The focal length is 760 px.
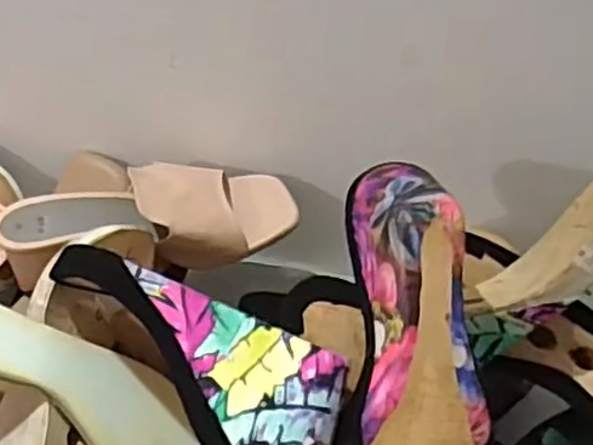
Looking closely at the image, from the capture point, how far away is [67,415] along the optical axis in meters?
0.48

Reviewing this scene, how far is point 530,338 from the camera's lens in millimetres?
534

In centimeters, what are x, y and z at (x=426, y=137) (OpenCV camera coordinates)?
(9.7, -6.4, 60.3)

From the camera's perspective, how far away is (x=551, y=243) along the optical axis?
0.52 m

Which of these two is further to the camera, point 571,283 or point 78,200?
point 78,200

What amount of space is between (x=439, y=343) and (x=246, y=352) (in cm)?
10.6

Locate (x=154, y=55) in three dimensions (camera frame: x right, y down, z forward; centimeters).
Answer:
(-11.5, -13.4, 60.7)

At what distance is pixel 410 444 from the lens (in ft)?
1.38

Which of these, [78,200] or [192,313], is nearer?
[192,313]

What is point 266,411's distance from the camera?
41.0 centimetres

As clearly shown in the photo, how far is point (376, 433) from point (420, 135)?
0.863ft

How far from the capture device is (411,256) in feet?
1.36

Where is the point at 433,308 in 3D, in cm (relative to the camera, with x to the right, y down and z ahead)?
(7.1, 4.6, 41.8)

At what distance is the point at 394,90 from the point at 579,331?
8.33 inches

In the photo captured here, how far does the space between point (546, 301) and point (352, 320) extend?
11.2 cm

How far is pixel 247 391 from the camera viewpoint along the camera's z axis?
42.2cm

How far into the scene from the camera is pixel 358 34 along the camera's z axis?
571 millimetres

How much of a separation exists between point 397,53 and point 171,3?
0.17 metres

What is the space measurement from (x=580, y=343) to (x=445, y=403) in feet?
0.47

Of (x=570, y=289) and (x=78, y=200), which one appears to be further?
(x=78, y=200)

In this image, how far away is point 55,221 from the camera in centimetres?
60.1
